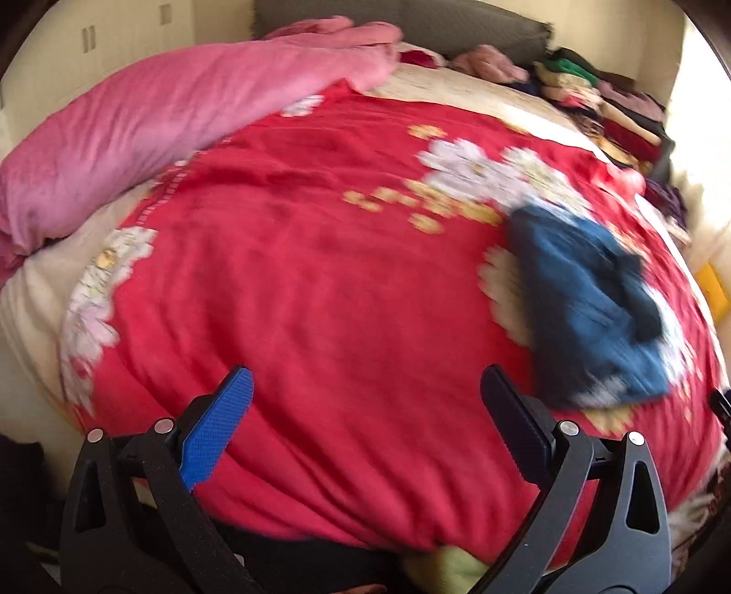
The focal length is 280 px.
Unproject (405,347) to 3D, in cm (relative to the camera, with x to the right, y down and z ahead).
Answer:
(2.6, 3.6, 17.7)

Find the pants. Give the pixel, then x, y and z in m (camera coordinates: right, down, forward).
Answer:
(590, 311), at (0.157, 0.014, 0.150)

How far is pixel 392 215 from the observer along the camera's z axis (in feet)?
0.846

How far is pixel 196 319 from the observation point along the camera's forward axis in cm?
17.6

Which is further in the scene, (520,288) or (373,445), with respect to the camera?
(520,288)

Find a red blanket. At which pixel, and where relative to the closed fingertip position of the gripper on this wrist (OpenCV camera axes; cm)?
[320, 297], offset (-3.1, -3.0, 6.4)

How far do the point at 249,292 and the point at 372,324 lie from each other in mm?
90

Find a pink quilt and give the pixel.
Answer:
(137, 137)

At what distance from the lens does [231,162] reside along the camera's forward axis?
0.934 ft

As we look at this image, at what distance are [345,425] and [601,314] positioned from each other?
0.188m

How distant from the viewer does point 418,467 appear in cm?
13.4

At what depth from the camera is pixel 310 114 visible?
0.443m

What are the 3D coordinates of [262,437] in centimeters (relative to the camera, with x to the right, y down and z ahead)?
(-5.6, 8.0, 13.2)

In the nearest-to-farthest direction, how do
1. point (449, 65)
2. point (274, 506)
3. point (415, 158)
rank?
1. point (274, 506)
2. point (415, 158)
3. point (449, 65)

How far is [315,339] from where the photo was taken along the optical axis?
0.574 ft

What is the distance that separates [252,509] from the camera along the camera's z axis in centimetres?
10.5

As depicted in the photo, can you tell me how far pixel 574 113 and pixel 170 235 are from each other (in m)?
1.864

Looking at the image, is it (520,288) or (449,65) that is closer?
(520,288)

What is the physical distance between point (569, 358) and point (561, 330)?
0.021 m

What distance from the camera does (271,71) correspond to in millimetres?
375
